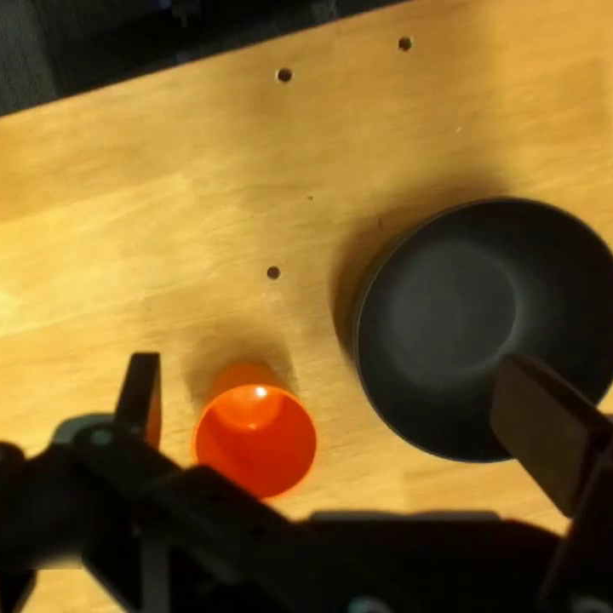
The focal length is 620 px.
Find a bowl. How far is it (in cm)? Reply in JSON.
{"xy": [452, 307], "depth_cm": 45.4}
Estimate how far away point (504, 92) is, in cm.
42.5
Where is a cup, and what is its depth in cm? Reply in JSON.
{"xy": [255, 438], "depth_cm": 46.9}
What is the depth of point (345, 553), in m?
0.077
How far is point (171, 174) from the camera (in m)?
0.434
